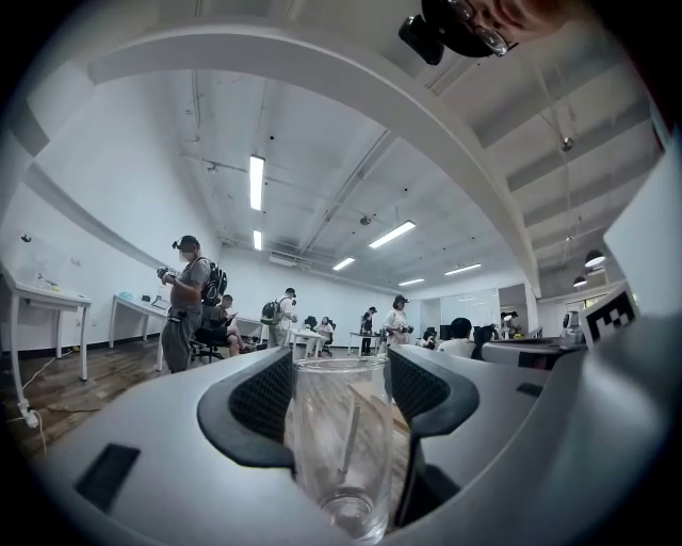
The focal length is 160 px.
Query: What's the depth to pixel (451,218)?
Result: 11.1 feet.
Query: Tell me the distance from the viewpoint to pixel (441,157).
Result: 2.7 feet.
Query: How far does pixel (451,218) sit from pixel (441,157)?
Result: 11.0 feet.
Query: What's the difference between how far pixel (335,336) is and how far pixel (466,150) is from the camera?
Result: 17.0 feet.
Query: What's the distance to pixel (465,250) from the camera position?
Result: 15.2 feet.
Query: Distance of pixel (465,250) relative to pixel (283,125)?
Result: 19.7 feet.
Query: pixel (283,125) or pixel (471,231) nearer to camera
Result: Pixel (283,125).
